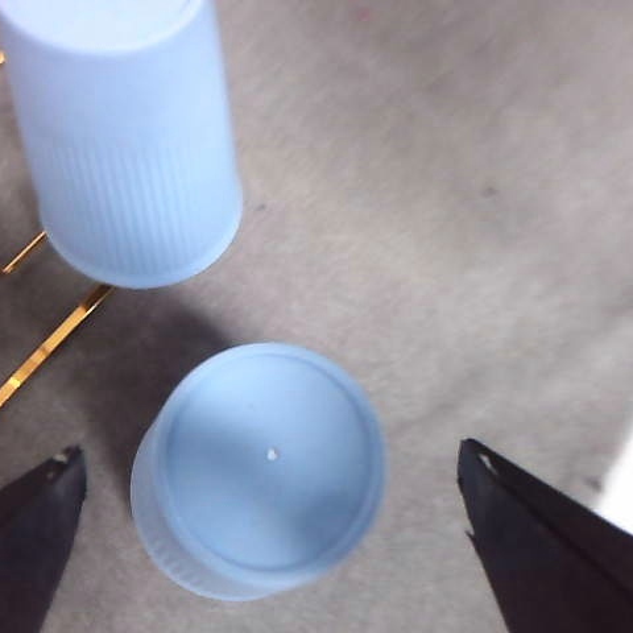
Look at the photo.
Is the blue cup @ x=119, y=82 less than 210 mm from the gripper's fingertips? True or false? -> true
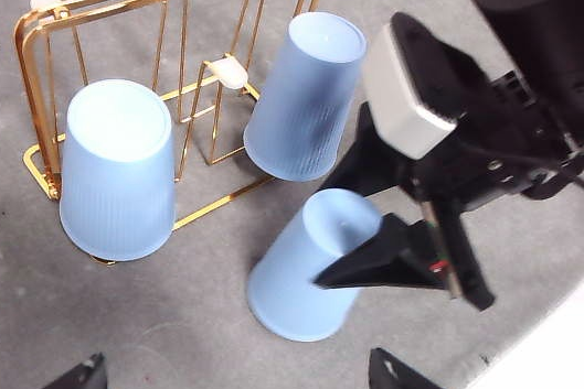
Is the blue cup @ x=293, y=132 less than 100 mm from the gripper's fingertips? True or false? -> false
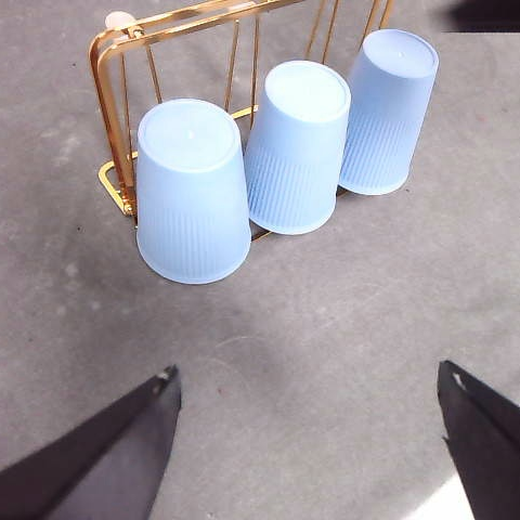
Is the blue cup @ x=394, y=67 less than 150 mm from the gripper's fingertips? True or false? -> false
